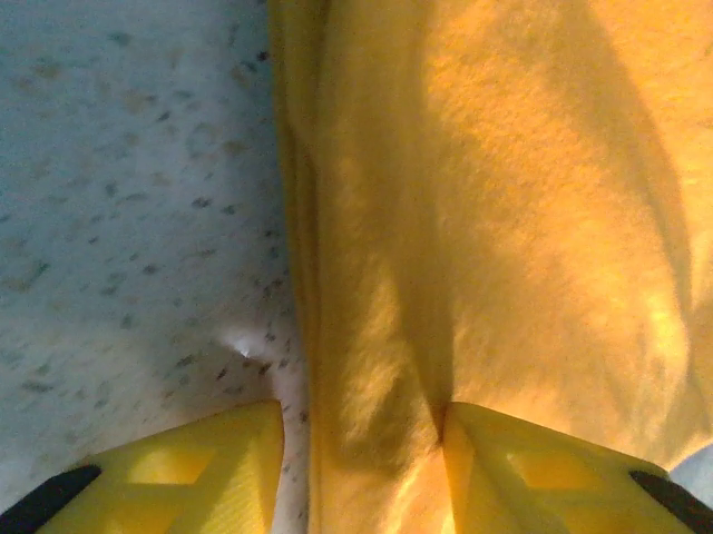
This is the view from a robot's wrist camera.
how far left-right is the yellow cloth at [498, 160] relative to the hand
Reply in plain English.
Answer: The lateral move that lines the hand up with the yellow cloth is 3 centimetres to the right.
What is the depth value of the yellow cloth? Reply in plain English.
Answer: The yellow cloth lies at roughly 9 centimetres from the camera.
Vertical misalignment, gripper frame, to the yellow cloth: how much and which way? Reply in plain English.
Answer: The gripper's vertical error to the yellow cloth, expressed in its own frame, is 5 centimetres up.
